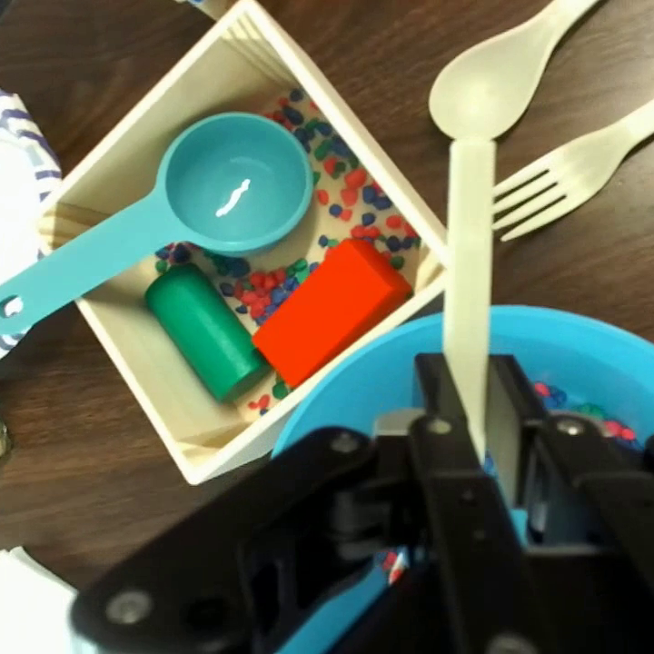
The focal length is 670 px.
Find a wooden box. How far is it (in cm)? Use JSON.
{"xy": [352, 133], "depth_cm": 23.3}
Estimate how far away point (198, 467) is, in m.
0.252
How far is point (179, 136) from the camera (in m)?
0.275
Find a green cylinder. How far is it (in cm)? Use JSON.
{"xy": [204, 331], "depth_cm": 28.8}
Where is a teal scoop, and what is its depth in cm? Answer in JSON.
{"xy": [239, 182], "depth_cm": 28.2}
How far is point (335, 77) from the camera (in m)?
0.299
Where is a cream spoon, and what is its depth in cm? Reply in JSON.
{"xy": [470, 244], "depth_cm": 16.3}
